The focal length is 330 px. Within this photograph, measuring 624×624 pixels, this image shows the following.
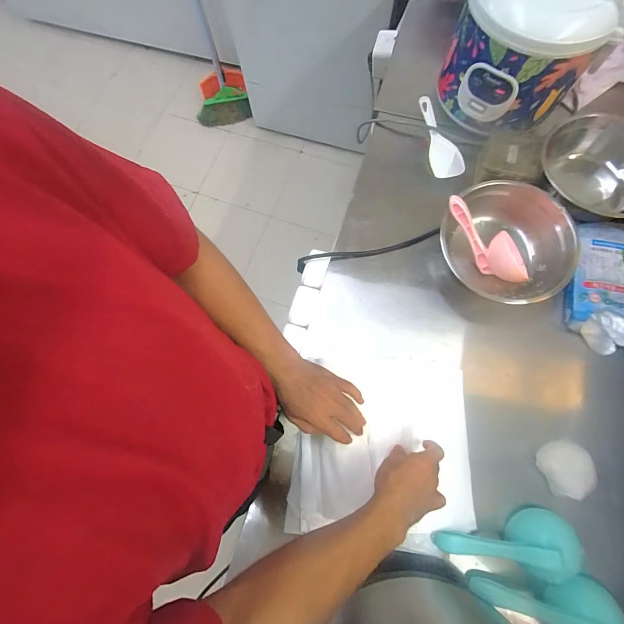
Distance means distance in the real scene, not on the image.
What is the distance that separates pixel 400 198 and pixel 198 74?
157.2 centimetres

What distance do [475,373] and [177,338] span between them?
80.9 centimetres

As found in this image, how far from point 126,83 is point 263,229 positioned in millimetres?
1151

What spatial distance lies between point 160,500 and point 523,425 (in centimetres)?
78.3

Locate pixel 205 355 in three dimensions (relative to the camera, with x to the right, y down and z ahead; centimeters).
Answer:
(-9.0, 3.7, 27.5)

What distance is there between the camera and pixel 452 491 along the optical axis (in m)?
0.537

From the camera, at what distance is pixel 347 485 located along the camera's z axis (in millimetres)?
506

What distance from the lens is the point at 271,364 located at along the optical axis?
47.4 centimetres

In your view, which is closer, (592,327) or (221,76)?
(592,327)

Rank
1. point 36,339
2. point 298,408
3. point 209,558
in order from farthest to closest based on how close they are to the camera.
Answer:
point 298,408
point 209,558
point 36,339

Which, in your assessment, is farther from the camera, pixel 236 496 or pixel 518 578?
pixel 518 578

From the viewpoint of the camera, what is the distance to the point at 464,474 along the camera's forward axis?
548 mm

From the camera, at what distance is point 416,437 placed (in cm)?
55.8

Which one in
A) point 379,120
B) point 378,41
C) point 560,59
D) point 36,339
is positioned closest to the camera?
point 36,339

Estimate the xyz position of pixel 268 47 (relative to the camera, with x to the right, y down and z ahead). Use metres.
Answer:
(-0.180, -1.107, 1.360)

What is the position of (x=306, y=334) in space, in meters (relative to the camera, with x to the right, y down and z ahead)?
(-0.010, 0.043, 0.622)

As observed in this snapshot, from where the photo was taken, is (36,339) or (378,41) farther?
(378,41)

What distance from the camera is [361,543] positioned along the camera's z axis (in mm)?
365

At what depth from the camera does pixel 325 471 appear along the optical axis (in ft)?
1.715

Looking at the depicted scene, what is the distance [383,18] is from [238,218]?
923 mm

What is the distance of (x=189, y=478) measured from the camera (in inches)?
9.58

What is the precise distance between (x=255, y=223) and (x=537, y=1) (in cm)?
120.2

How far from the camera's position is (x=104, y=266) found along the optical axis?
0.209m
